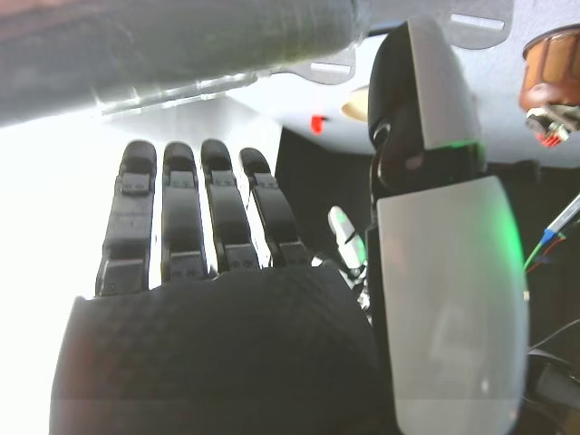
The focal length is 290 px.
Can you tell how far point (536, 94) is from the camera? Round it. Answer: 0.20 meters
Depth to point (534, 101), please. Round it. Answer: 0.20 meters
I'd like the distance from the camera to point (555, 131). Round it. Answer: 0.20 meters
Is distance camera to point (560, 75) smaller than 0.09 meters? Answer: no
What is the distance between the camera and point (536, 78)? Round it. Answer: 0.20 meters
Determine whether point (576, 71) is positioned at a distance of less than 0.3 meters from the camera. Answer: yes
